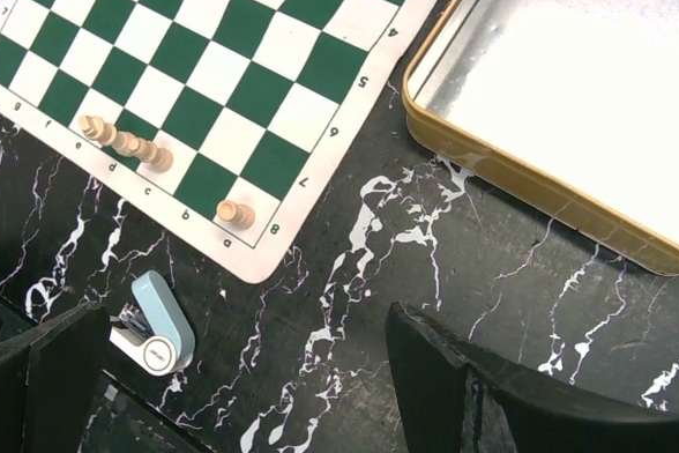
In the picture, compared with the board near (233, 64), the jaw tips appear lower.
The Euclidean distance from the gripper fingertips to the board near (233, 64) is 25.6 centimetres.
